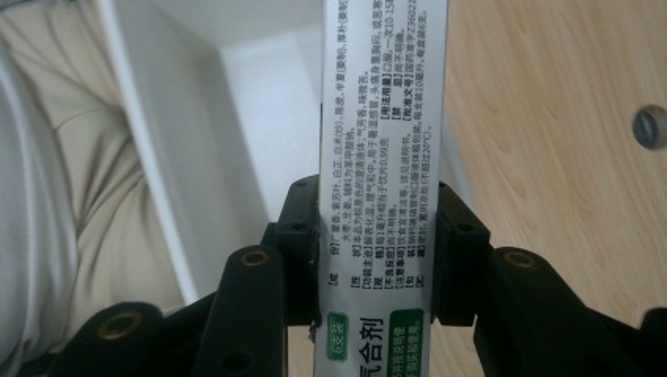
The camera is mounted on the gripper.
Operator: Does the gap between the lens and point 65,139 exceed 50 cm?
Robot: no
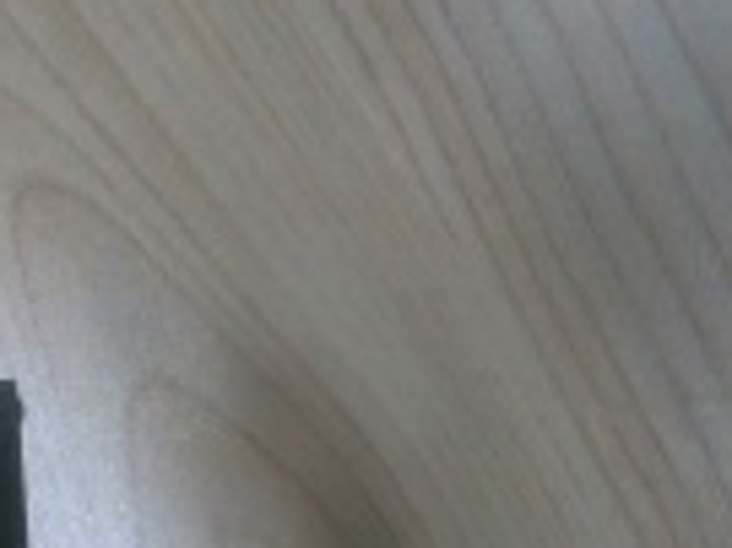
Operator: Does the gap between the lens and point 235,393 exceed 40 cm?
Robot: no
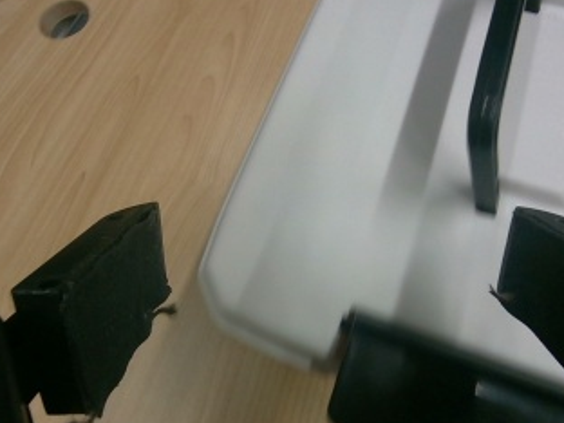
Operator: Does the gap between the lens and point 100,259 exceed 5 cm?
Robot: yes
